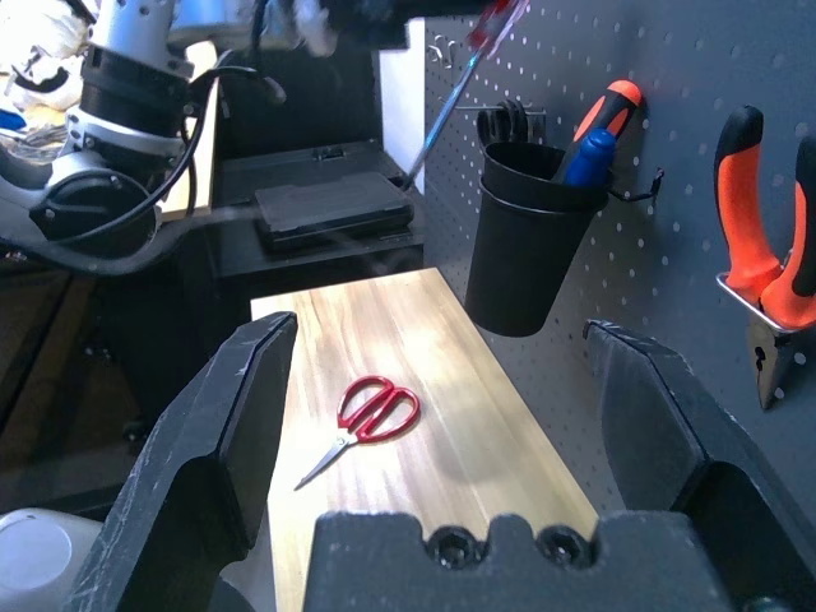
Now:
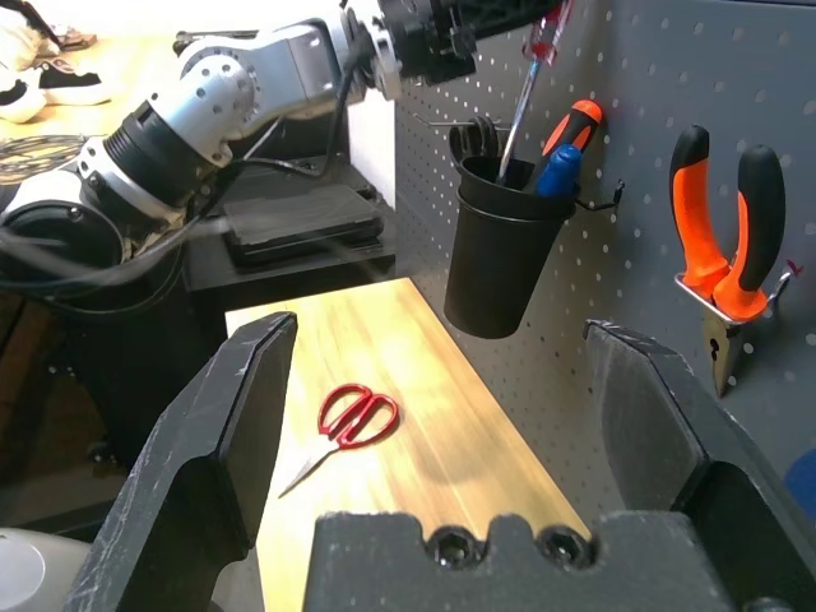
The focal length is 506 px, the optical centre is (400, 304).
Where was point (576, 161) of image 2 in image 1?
[610, 147]
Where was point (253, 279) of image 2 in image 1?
[282, 266]
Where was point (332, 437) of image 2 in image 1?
[351, 431]
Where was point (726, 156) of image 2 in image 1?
[781, 142]
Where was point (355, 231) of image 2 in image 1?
[384, 219]
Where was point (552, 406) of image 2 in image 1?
[580, 407]
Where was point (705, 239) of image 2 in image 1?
[754, 235]
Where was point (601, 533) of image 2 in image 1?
on the gripper
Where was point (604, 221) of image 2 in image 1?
[641, 213]
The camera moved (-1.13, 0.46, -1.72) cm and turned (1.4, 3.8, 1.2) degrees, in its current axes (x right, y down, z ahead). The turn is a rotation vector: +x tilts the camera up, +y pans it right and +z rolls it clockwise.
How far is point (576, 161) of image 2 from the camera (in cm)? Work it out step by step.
In image 1: (610, 147)
Lens distortion: small
With the camera's turn undone = (610, 147) rotated by (-1.4, -3.8, -1.2) degrees = (567, 160)
Shift in x = 567 − 576 = -9 px, too small to triangulate
Estimated depth ≈ 29.7 cm
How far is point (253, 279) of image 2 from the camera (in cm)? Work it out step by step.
In image 1: (282, 266)
Lens distortion: small
With the camera's turn undone = (282, 266) rotated by (-1.4, -3.8, -1.2) degrees = (246, 281)
Shift in x = 246 − 253 = -7 px, too small to triangulate
Estimated depth ≈ 100.2 cm
